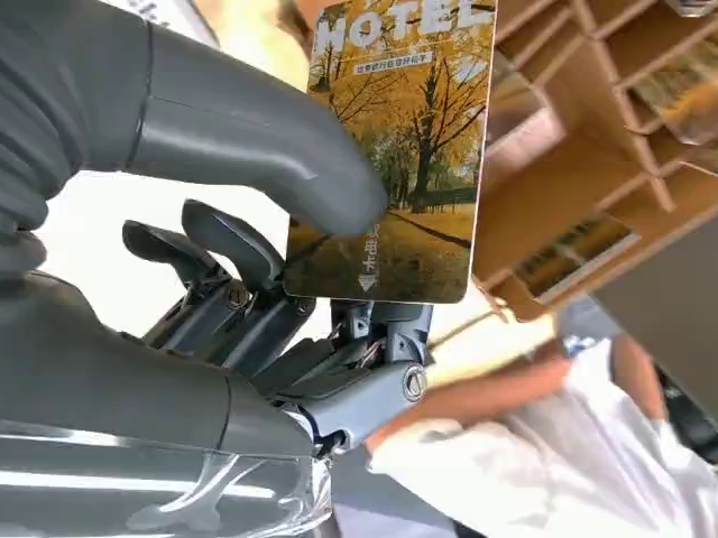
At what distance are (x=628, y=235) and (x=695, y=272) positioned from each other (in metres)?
0.201

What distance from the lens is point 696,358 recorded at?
31.2 centimetres

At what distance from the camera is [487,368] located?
61.5 centimetres

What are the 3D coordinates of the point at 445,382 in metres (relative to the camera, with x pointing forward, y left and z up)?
(0.606, -0.110, -0.143)

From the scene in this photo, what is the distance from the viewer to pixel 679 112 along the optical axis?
0.216 m

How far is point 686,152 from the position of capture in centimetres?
22.9

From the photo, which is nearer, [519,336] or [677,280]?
[677,280]

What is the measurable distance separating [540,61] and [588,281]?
115mm

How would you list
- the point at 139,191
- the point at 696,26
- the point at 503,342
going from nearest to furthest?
the point at 696,26 < the point at 139,191 < the point at 503,342

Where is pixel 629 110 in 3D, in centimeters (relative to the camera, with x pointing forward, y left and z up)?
(21.9, -12.6, 7.4)

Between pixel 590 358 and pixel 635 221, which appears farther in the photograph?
pixel 590 358

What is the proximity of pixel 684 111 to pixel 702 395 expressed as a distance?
7.24 inches

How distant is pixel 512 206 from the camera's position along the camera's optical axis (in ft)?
0.891

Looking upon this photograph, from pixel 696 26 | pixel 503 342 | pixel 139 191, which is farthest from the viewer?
pixel 503 342

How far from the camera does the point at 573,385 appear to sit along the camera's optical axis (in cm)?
66.7

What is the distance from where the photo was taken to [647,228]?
0.819 ft

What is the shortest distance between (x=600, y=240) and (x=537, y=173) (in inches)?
2.59

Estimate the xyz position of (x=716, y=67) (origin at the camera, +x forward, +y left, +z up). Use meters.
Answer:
(0.213, -0.164, 0.092)

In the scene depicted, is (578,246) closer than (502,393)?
Yes

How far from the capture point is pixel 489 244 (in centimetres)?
26.7

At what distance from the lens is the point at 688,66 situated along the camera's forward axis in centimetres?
21.9

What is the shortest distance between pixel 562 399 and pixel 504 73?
56.8 centimetres
